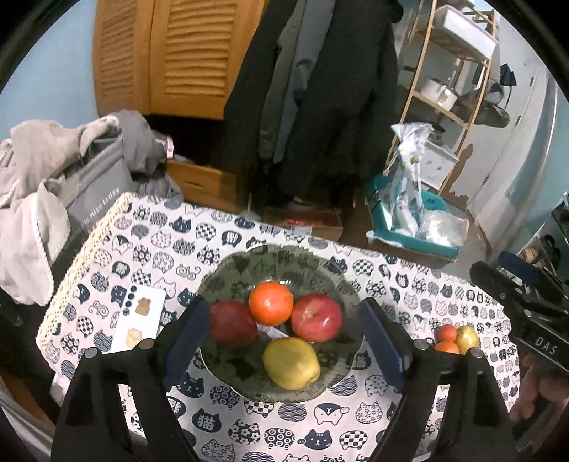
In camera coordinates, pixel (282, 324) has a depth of 32 cm.
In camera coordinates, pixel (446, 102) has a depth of 51 cm.
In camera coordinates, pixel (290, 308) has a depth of 30 cm.
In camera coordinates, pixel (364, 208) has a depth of 65 cm.
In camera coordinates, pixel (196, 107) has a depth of 58 cm.
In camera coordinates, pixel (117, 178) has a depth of 38 cm.
